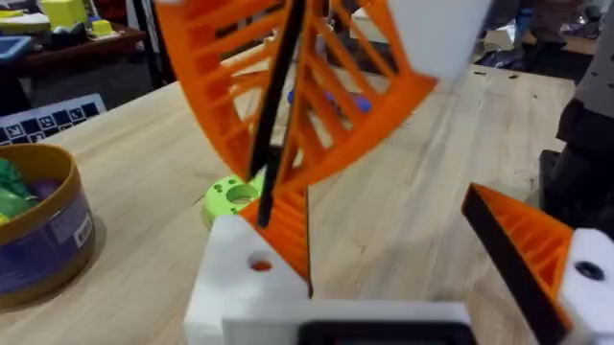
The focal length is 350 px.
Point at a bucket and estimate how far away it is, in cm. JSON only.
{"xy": [39, 230], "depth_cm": 28.9}
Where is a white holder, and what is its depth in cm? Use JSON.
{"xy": [244, 287], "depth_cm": 9.9}
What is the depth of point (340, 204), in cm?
43.9
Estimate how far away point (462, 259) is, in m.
0.37
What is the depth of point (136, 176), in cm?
48.2
